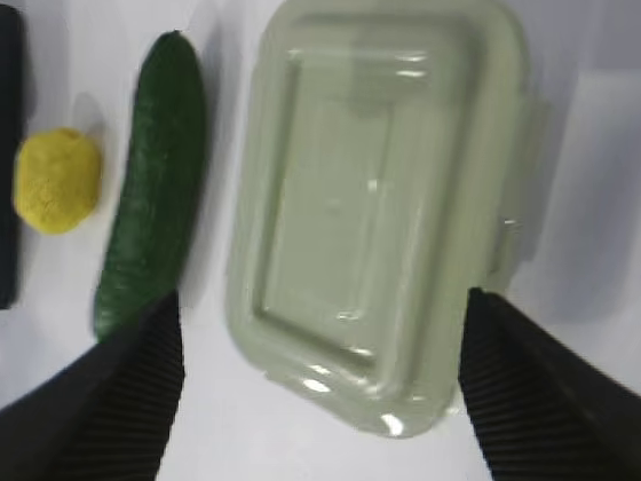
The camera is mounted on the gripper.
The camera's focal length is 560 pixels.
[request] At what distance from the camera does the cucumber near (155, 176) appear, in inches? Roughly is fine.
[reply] 11 inches
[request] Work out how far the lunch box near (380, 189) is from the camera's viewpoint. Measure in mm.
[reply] 173 millimeters
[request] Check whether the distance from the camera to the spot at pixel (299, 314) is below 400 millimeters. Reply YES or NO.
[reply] YES
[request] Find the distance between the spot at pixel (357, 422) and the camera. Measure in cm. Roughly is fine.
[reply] 19 centimeters
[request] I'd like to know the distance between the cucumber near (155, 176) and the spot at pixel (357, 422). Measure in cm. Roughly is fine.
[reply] 16 centimeters
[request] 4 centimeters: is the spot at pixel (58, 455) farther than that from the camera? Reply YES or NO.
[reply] YES
